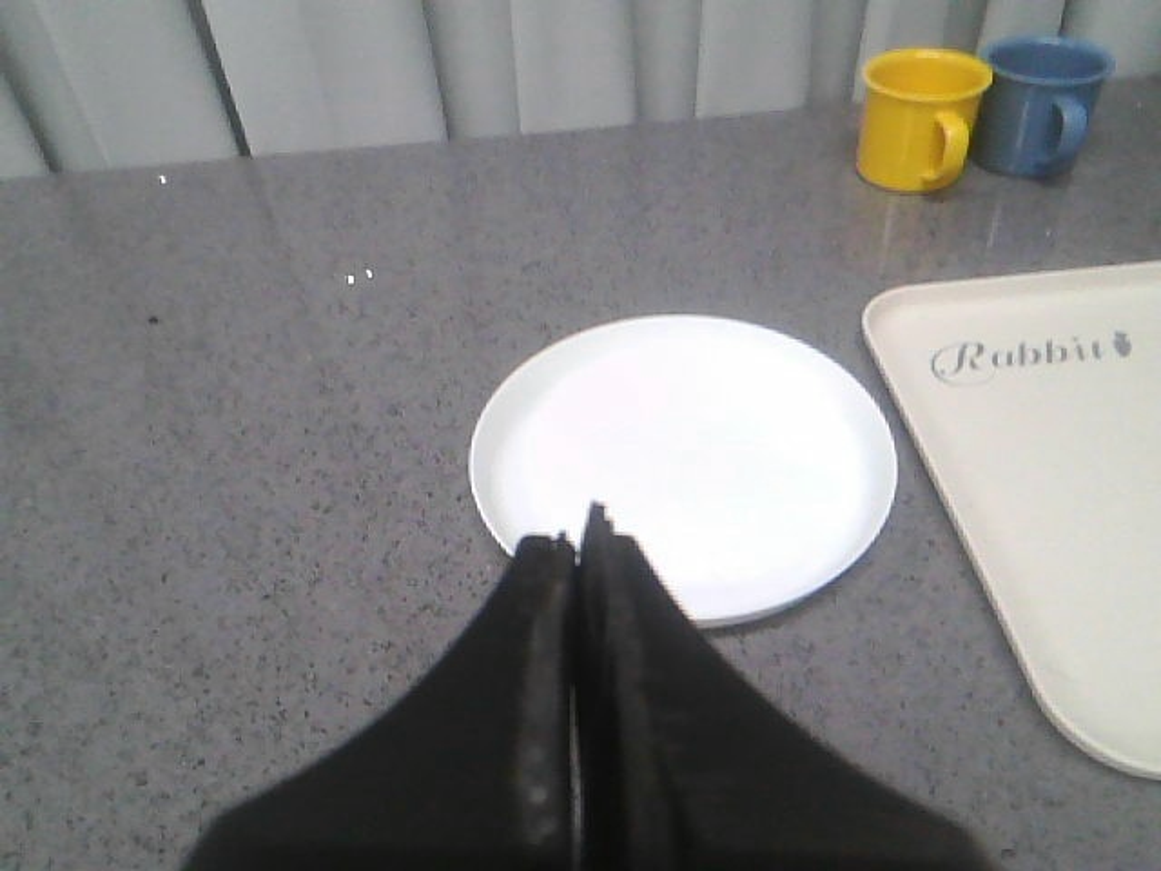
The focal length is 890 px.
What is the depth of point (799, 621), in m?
0.346
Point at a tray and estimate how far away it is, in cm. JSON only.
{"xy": [1022, 376], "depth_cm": 43.4}
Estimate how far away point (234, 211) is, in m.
0.630
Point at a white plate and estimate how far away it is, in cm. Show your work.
Location: (731, 449)
Endpoints: (498, 388), (879, 529)
Span in pixels = sqrt((879 - 498)**2 + (529 - 388)**2) = 406 px
Actual span ~ 18.5 cm
Depth = focal length * actual span / span in pixels = 890 * 18.5 / 406 = 40.6 cm
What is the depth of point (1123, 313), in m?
0.462
